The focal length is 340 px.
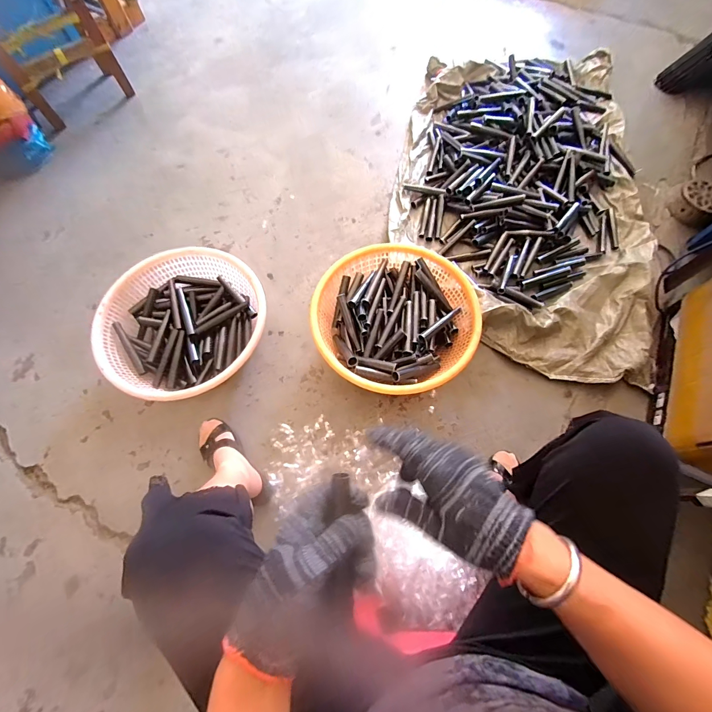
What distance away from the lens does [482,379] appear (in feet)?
2.870

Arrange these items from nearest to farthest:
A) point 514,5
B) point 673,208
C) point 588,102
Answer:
point 673,208
point 588,102
point 514,5

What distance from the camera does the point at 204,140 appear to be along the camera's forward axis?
1189 millimetres

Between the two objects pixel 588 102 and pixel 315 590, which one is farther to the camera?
pixel 588 102

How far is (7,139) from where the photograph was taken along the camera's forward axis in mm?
1037

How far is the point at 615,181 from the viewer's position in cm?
108.5

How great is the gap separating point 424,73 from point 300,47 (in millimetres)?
550

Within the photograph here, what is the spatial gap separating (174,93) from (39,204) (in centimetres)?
66.0

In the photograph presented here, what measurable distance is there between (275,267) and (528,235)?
76.2cm

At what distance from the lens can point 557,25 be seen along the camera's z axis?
1489mm

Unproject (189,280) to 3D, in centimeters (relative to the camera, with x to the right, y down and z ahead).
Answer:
(-45.5, -20.6, 92.7)

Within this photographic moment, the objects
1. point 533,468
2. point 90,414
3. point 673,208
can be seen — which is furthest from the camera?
point 673,208

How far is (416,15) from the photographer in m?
1.515

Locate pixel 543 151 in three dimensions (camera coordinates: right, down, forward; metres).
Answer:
(0.580, -0.633, 1.049)

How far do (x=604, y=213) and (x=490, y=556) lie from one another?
1.197 metres

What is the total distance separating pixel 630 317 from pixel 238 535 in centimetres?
107.4

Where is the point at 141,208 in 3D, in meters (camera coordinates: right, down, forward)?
(-0.682, -0.468, 1.076)

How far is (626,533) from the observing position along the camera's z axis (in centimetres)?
39.0

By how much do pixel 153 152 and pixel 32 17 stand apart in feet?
1.870

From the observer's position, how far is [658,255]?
97.4cm

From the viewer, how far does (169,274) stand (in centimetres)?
92.5

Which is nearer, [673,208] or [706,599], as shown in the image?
[706,599]

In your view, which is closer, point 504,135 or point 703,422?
point 703,422
